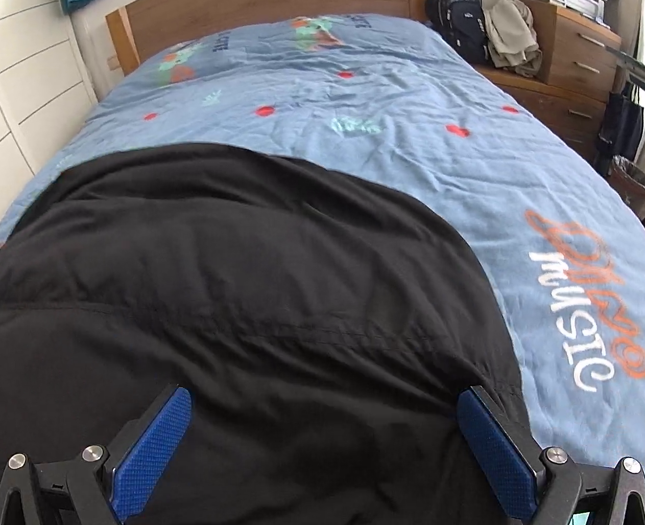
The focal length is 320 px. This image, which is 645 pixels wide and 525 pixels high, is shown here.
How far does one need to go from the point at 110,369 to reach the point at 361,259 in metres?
0.126

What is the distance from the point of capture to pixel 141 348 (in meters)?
0.115

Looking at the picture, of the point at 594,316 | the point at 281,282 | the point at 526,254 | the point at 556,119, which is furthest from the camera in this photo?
the point at 556,119

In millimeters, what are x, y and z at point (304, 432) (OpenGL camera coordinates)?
(-7, -61, -102)

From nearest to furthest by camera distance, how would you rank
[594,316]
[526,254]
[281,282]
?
[281,282], [594,316], [526,254]

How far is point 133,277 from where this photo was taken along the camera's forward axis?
0.417ft

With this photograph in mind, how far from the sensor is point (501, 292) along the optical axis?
9.40 inches

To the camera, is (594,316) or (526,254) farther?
(526,254)

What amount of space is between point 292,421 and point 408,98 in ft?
1.944

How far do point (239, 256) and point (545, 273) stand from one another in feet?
0.876

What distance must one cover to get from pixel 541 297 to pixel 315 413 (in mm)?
232

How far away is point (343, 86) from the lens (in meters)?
0.622

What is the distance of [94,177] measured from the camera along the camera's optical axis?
179mm

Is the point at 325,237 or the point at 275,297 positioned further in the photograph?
the point at 325,237

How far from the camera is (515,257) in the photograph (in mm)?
259

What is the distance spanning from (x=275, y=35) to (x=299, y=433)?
1273mm

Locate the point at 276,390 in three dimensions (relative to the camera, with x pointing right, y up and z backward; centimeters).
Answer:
(-1.7, -4.7, -11.0)

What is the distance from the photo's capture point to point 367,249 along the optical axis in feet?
0.501

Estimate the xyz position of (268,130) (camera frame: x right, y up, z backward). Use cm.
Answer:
(-9.0, 22.5, -49.5)

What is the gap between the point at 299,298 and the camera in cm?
12.8

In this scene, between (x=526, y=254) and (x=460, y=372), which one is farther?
(x=526, y=254)

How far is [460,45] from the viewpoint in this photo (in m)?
1.026

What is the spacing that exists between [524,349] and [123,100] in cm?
135.2
